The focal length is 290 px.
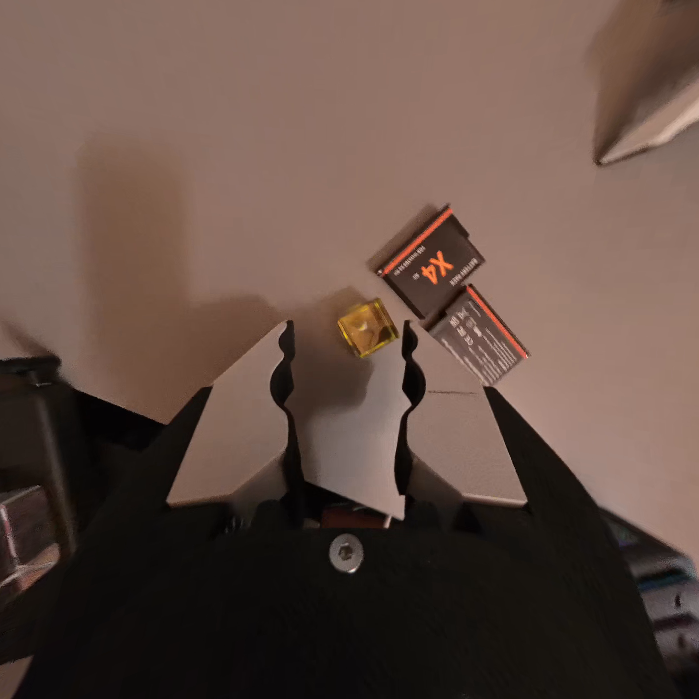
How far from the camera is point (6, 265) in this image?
157 mm

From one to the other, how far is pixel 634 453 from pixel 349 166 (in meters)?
0.263

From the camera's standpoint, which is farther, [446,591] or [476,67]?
[476,67]

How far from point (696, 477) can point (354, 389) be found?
0.245 metres

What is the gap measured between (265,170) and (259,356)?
0.410 feet

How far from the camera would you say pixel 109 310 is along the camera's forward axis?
0.535 feet

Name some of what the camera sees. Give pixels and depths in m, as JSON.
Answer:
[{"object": "yellow cube", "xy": [367, 332], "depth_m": 0.164}]

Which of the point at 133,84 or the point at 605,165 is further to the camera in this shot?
the point at 605,165

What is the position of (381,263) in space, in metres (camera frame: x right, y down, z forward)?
(0.019, -0.052, 0.178)

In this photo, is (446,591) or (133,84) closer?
(446,591)

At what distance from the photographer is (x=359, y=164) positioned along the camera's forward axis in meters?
0.176

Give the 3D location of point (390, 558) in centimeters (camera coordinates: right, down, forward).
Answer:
(0.7, 3.5, 4.9)

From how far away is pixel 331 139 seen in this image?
0.570 ft

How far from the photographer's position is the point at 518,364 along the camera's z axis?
0.616ft

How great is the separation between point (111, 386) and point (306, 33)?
232mm

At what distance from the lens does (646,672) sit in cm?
4.1

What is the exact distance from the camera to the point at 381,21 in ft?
0.575

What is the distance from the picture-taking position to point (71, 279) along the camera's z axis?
0.161m
